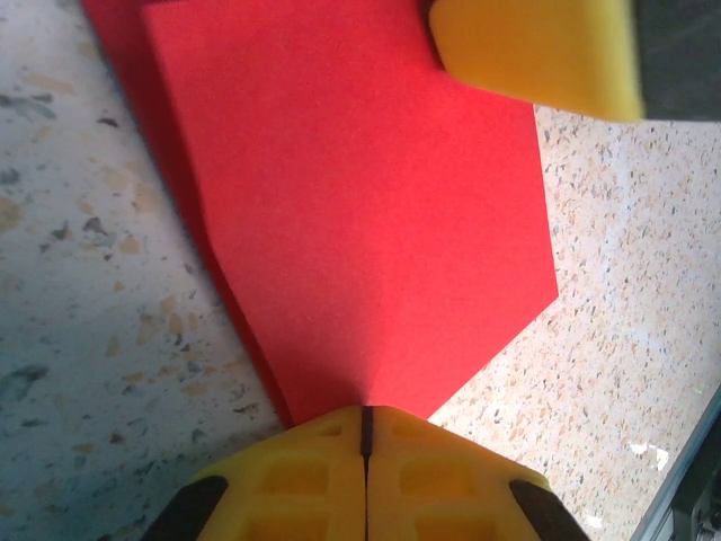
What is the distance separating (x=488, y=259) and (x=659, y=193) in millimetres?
112

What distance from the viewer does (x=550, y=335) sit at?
139 mm

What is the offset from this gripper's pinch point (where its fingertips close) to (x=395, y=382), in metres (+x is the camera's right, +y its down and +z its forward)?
(0.007, -0.009, 0.005)

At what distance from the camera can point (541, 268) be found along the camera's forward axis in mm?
128

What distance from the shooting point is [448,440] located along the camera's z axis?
73mm

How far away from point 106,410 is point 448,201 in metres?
0.08

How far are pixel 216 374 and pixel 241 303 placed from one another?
0.01 m

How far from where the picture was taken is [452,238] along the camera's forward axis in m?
0.10

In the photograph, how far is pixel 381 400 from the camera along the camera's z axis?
96 mm

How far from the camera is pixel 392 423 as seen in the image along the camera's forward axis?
8.1 centimetres

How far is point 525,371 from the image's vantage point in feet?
0.44

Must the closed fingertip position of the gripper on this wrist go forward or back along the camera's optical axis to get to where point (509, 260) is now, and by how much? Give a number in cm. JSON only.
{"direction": "forward", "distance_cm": 2.4}

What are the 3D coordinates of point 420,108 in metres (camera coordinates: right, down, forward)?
(0.012, -0.033, 0.089)

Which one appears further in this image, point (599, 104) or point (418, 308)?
point (418, 308)

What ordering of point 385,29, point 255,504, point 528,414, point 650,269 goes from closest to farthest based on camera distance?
point 255,504 < point 385,29 < point 528,414 < point 650,269

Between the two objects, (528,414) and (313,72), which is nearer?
(313,72)

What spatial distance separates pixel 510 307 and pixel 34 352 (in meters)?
0.11

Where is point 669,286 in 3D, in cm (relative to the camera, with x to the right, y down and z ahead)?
(14.1, 0.8, 19.8)

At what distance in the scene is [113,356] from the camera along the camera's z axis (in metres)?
0.06

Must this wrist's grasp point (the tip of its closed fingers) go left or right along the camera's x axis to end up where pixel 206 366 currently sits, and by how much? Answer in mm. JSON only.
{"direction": "left", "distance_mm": 27}

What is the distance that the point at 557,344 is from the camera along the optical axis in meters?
0.14

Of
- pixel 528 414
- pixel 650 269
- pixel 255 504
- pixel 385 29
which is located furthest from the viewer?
pixel 650 269

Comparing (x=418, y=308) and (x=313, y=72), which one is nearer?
(x=313, y=72)

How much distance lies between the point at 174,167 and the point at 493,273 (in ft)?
0.27

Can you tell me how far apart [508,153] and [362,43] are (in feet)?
0.16

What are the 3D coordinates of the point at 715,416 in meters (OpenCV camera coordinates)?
(0.237, 0.098, 0.290)

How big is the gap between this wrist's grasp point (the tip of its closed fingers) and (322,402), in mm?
14
